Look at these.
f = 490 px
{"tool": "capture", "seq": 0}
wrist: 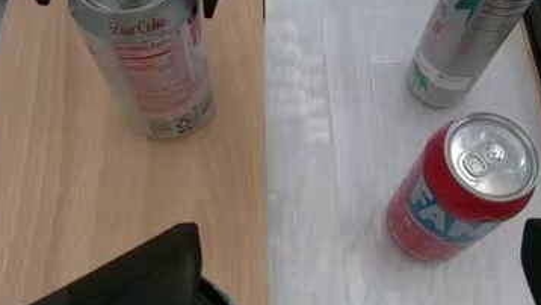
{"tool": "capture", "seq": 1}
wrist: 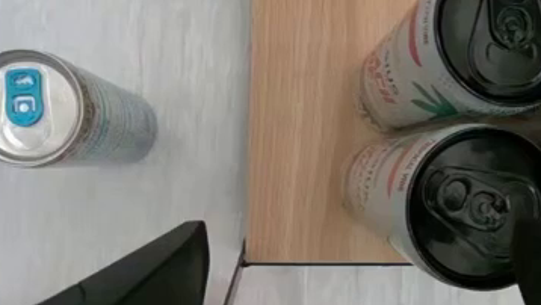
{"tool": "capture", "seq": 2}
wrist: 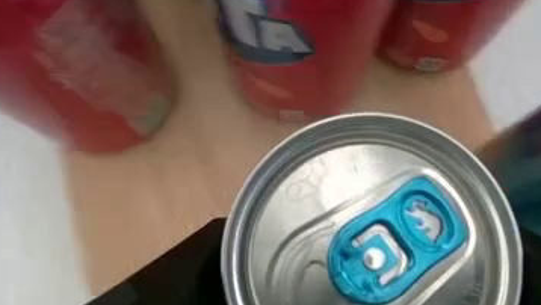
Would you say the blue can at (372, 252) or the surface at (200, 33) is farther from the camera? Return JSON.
{"estimate": "surface at (200, 33)"}
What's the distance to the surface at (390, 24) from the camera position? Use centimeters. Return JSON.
{"estimate_cm": 20.0}
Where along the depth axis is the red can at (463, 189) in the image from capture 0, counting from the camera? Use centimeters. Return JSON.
{"estimate_cm": 25.3}
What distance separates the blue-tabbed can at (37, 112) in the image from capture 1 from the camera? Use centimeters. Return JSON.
{"estimate_cm": 22.2}
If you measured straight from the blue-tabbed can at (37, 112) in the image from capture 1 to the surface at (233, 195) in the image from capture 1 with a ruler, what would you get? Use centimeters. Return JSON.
{"estimate_cm": 16.0}
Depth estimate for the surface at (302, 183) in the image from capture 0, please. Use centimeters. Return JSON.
{"estimate_cm": 38.4}
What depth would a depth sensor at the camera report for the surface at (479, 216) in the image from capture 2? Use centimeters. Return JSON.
{"estimate_cm": 8.3}
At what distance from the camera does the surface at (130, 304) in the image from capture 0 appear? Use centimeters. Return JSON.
{"estimate_cm": 7.4}
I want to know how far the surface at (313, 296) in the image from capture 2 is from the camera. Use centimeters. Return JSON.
{"estimate_cm": 8.2}
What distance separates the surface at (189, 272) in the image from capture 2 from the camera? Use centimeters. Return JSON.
{"estimate_cm": 8.1}
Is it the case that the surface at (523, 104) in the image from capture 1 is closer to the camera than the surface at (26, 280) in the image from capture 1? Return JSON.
{"estimate": true}
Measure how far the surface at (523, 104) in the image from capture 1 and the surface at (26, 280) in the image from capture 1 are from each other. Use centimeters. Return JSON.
{"estimate_cm": 34.0}
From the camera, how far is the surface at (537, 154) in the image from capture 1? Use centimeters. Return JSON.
{"estimate_cm": 15.4}
